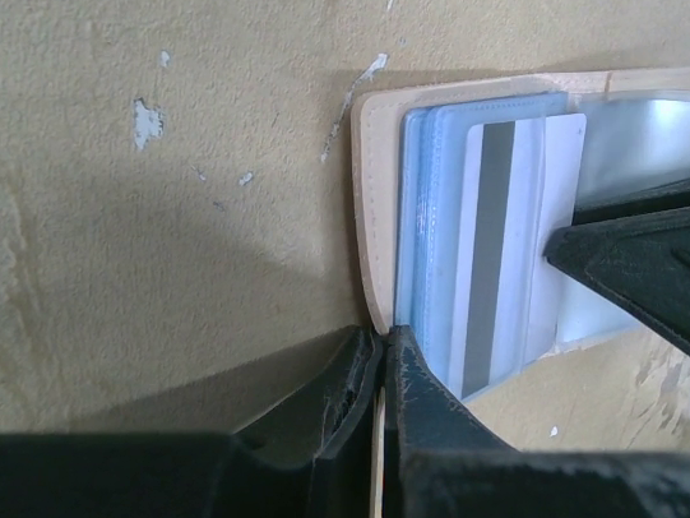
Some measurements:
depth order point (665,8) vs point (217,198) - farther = point (665,8)
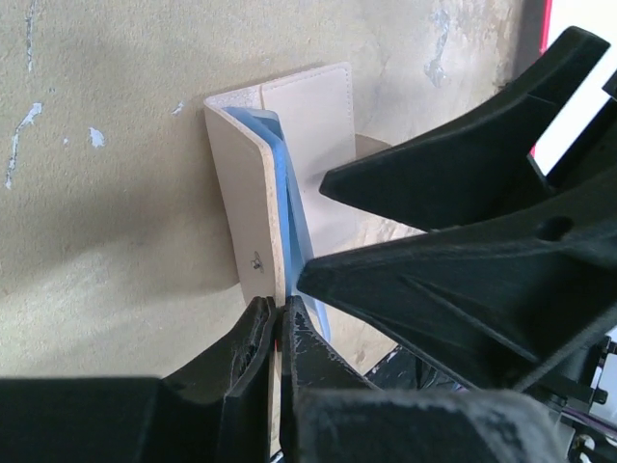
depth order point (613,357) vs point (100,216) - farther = point (613,357)
